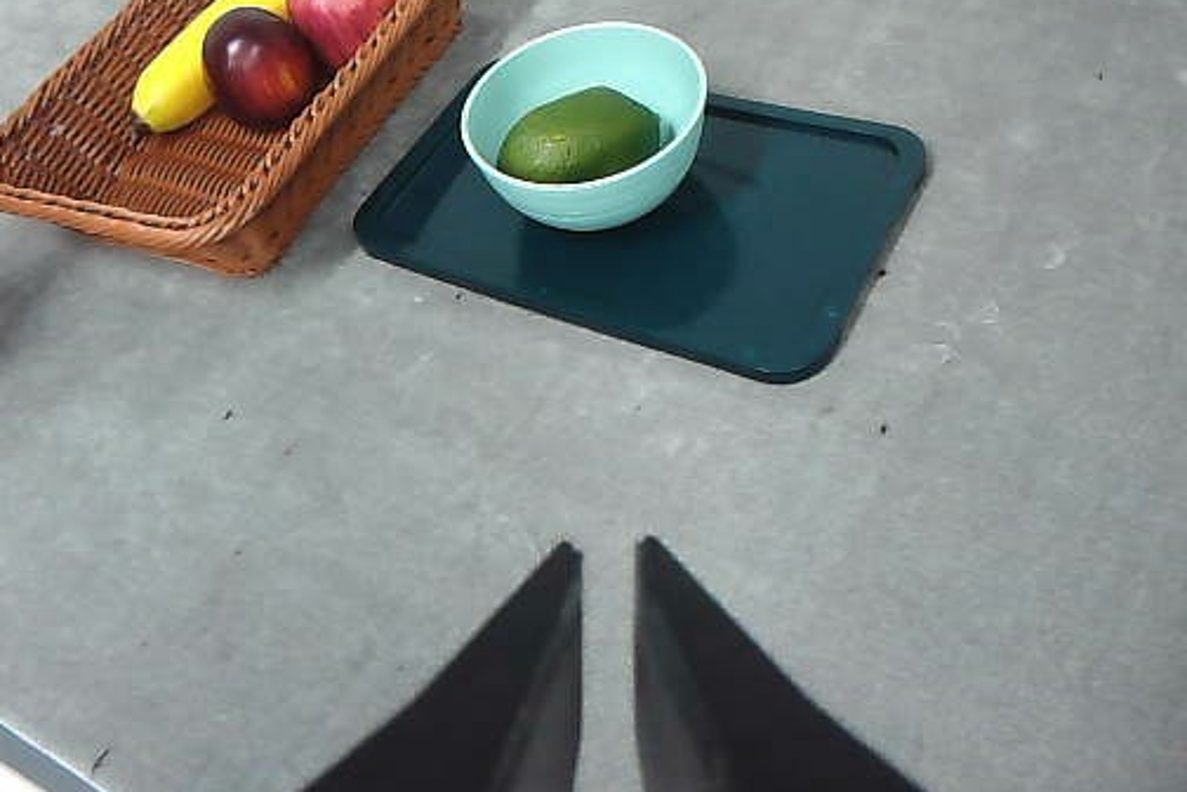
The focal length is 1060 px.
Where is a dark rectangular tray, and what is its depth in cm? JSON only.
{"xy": [771, 243], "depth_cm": 50.3}
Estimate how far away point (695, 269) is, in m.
0.503
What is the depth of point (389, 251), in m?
0.548
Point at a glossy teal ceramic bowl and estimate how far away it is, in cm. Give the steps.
Position in the image: (589, 206)
Endpoints: (460, 126), (703, 126)
Size in pixels = 703 − 460 = 243 px
True size ≈ 11.7 cm
Depth = focal length × true size ÷ size in pixels = 1060 × 11.7 ÷ 243 = 51.0 cm
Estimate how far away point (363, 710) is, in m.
0.400
